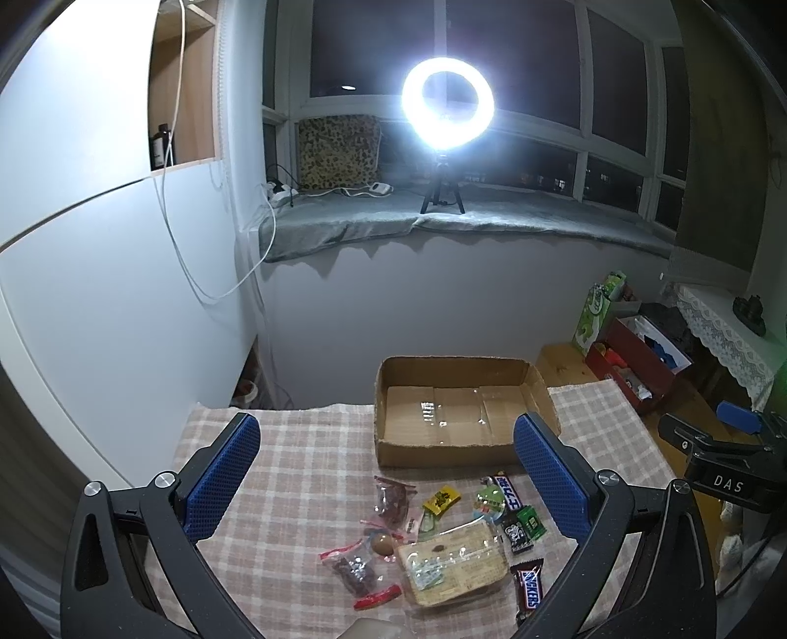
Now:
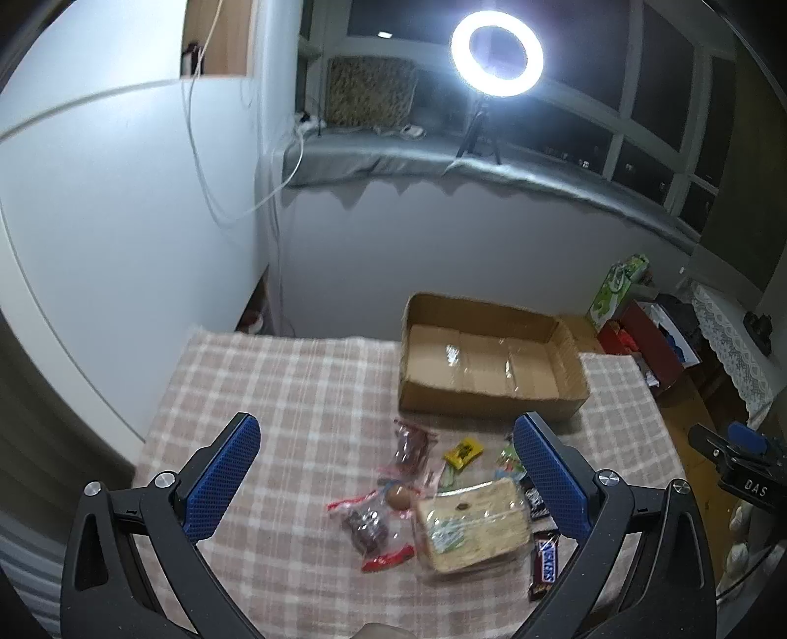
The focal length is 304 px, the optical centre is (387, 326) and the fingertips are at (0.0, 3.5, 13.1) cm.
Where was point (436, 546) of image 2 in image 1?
[416, 584]
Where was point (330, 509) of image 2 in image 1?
[322, 558]
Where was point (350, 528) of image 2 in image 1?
[340, 573]
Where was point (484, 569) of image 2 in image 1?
[469, 601]
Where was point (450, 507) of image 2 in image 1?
[427, 550]
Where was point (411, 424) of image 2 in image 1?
[391, 480]
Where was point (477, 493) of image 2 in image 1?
[452, 535]
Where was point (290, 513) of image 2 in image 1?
[289, 563]
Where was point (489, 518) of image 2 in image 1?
[464, 557]
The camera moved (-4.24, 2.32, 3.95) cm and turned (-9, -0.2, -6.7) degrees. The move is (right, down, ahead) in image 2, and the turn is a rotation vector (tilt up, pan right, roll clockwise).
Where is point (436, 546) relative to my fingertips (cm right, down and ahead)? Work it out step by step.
Same point in image 1: (416, 584)
Lens distortion: too large to triangulate
Depth: about 22.4 cm
Right of the camera: about 4.5 cm
Down from the camera: about 20.3 cm
Offset = (right, down, depth) - fingertips = (4.5, 20.3, 22.4) - (0.0, 3.5, 13.1) = (4.5, 16.8, 9.3) cm
Is that point where the fingertips would close? no
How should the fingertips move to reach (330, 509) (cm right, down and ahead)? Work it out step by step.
Same point in image 1: (322, 558)
Lens distortion: too large to triangulate
Depth: about 26.4 cm
Right of the camera: about -5.8 cm
Down from the camera: about 18.6 cm
Offset = (right, down, depth) - fingertips = (-5.8, 18.6, 26.4) - (0.0, 3.5, 13.1) = (-5.8, 15.1, 13.3) cm
Is that point where the fingertips would close? no
